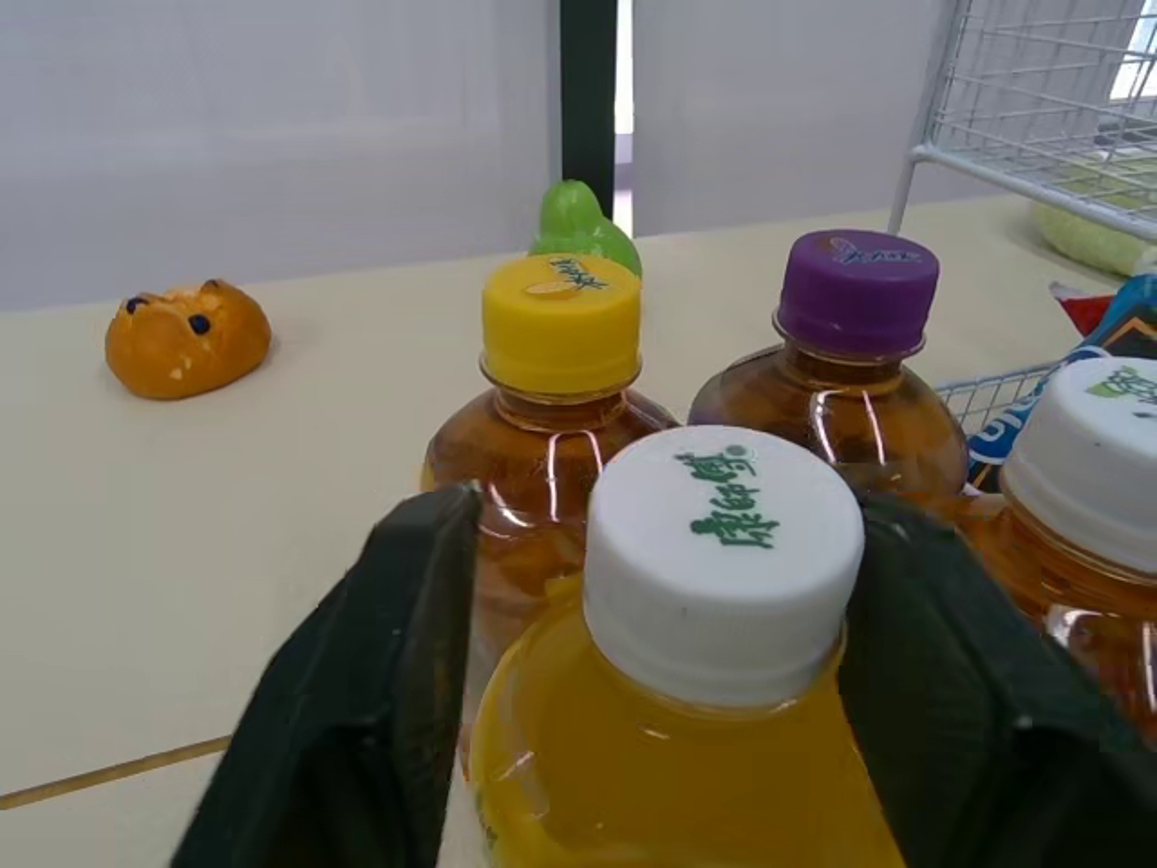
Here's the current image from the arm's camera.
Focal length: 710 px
### If the yellow-capped bottle @ (x=660, y=724) is to end up where the orange bun-shaped toy @ (x=183, y=342) is now, must it go left or right in the camera view?
[A] left
[B] right
A

### If image x increased to the left instead, would the x of the green pear-shaped toy @ (x=572, y=225) minus the x of the orange bun-shaped toy @ (x=183, y=342) be positive or negative?
[A] negative
[B] positive
A

### Would the yellow cap @ (x=561, y=311) need a longer hook than the yellow-capped bottle @ (x=660, y=724) to pull it in to the camera?
[A] no
[B] yes
B

### If a ripple spread out evenly in all directions from the camera, which object would it pass first, the yellow cap @ (x=561, y=311) or the yellow-capped bottle @ (x=660, y=724)?
[A] the yellow cap
[B] the yellow-capped bottle
B

### If you scatter-plot the objects' pixel coordinates on matplotlib's default y-up axes without inverting them, which of the yellow-capped bottle @ (x=660, y=724) or the green pear-shaped toy @ (x=572, y=225) is plotted higher?
[A] the green pear-shaped toy
[B] the yellow-capped bottle
B

